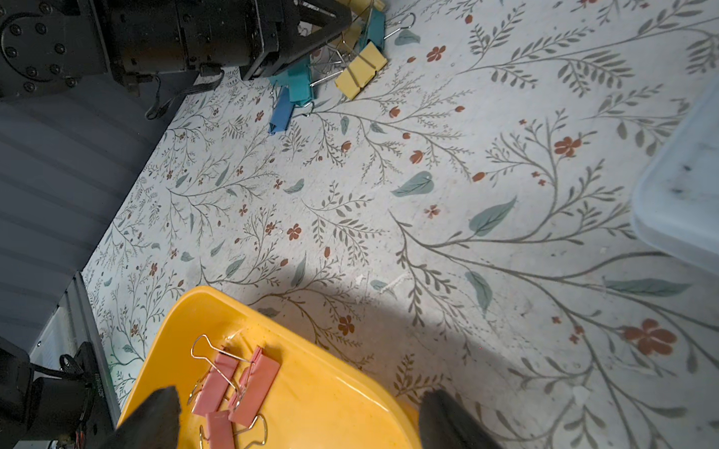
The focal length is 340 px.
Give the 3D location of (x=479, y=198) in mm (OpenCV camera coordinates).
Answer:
(79, -17, 248)

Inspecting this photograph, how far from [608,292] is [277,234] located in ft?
0.832

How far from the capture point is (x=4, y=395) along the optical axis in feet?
0.985

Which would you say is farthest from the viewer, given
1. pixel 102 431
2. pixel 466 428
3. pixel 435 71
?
pixel 102 431

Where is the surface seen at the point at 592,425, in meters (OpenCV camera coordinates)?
(0.106, 0.086, 0.181)

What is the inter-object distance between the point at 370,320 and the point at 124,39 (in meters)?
0.260

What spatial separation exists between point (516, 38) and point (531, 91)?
0.051 m

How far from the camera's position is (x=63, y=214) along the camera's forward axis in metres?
0.551

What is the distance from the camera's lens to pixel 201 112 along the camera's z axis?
1.814 feet

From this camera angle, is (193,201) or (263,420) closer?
(263,420)

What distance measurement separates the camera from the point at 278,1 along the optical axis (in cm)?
25.4

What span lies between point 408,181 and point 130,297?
42.4cm

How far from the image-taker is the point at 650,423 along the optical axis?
17.3 cm

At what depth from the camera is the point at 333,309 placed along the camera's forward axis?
0.272m

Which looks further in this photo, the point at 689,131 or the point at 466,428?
the point at 689,131

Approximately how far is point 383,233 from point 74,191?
0.621 meters

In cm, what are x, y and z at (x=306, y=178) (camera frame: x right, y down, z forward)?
(-5.7, -4.6, 34.8)

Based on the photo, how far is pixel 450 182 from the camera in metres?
0.263

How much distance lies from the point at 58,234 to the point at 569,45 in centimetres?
78.1

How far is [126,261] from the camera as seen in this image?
1.629 ft

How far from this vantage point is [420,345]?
231mm

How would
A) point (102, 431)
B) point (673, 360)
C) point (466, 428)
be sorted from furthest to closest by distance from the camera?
1. point (102, 431)
2. point (673, 360)
3. point (466, 428)

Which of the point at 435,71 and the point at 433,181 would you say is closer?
the point at 433,181
